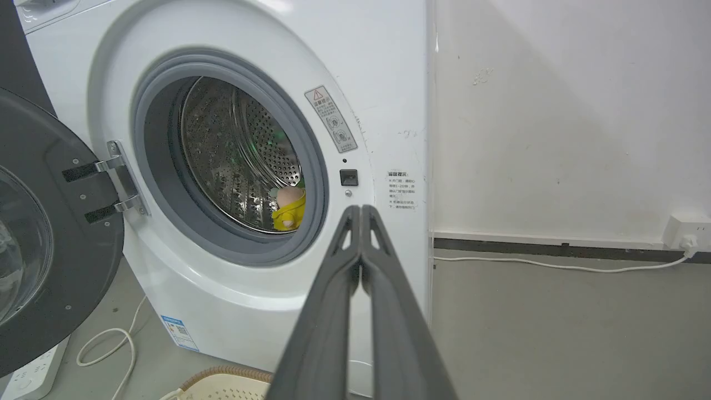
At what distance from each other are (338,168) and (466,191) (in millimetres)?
612

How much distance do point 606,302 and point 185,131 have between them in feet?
3.44

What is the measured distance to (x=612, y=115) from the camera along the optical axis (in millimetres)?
641

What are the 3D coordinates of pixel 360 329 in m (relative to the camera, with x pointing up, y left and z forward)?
(-0.206, -0.010, 0.423)

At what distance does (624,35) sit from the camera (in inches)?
22.48

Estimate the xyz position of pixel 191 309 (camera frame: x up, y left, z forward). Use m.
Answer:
(-0.238, 0.347, 0.571)

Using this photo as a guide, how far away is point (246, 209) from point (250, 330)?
0.25 metres

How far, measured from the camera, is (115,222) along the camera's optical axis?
0.46 m

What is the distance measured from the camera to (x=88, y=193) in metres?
0.42

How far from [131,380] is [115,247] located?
417mm

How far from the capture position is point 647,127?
630 mm

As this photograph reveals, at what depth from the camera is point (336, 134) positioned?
327mm

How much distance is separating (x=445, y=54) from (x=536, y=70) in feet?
0.72

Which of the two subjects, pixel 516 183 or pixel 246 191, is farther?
pixel 516 183

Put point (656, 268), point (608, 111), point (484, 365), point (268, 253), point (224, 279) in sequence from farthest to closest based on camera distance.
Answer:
point (656, 268) > point (608, 111) > point (484, 365) > point (224, 279) > point (268, 253)

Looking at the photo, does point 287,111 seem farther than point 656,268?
No

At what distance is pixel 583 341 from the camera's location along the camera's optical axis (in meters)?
0.59

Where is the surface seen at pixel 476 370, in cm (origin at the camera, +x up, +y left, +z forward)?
(-37.3, -26.4, 57.5)

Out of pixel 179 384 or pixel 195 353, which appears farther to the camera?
pixel 195 353

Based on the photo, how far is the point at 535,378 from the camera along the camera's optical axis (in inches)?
21.29

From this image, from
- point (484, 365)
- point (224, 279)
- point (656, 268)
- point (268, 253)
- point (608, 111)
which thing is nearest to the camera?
point (268, 253)

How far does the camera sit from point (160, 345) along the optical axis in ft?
2.36

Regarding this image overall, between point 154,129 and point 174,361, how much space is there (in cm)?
59.2
